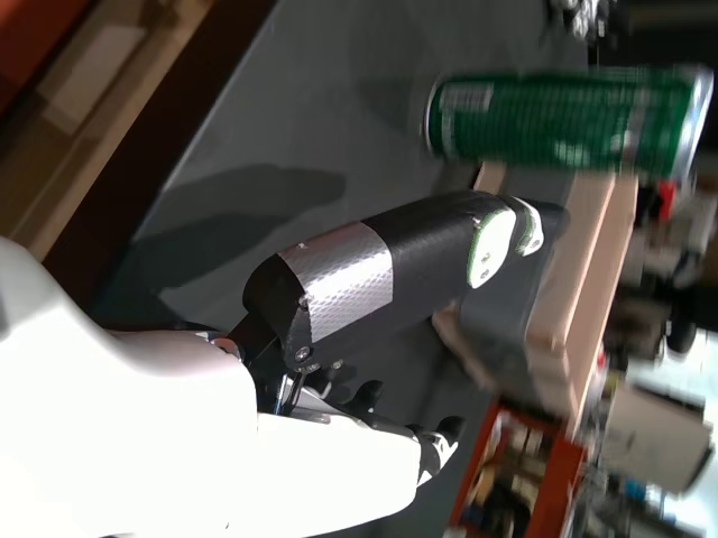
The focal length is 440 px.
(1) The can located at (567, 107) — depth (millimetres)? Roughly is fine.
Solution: 210 millimeters.
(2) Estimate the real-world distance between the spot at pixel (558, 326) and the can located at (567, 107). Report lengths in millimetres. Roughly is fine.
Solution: 118 millimeters.
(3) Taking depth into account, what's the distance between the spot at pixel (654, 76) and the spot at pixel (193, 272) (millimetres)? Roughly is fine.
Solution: 214 millimeters.
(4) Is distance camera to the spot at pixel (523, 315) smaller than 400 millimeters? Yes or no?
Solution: Yes.
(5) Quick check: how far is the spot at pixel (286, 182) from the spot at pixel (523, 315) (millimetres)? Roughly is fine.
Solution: 166 millimeters.
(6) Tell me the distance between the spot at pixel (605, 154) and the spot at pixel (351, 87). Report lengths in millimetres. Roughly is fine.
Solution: 123 millimeters.
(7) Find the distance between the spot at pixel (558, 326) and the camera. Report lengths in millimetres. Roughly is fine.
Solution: 251 millimeters.
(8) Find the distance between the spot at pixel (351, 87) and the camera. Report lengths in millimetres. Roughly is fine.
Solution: 190 millimeters.
